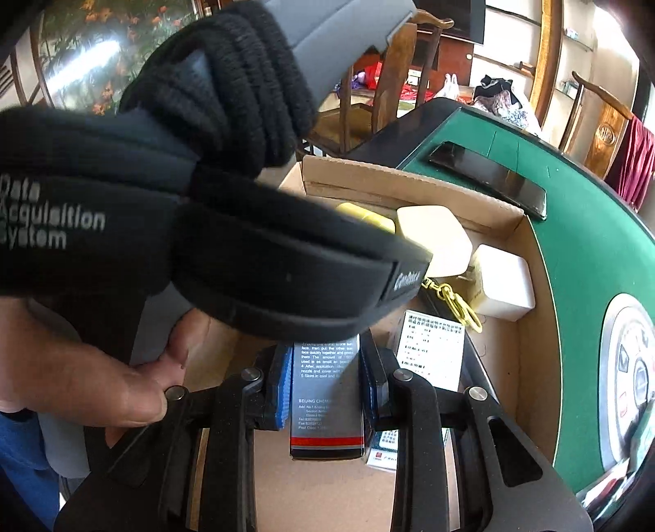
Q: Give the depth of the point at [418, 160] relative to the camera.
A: approx. 27.2 cm
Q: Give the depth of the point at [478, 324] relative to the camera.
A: approx. 14.0 cm
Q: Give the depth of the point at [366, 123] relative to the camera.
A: approx. 88.4 cm
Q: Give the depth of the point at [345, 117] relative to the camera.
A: approx. 67.1 cm
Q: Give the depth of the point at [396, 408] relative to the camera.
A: approx. 6.8 cm
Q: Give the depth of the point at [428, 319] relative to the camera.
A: approx. 11.4 cm
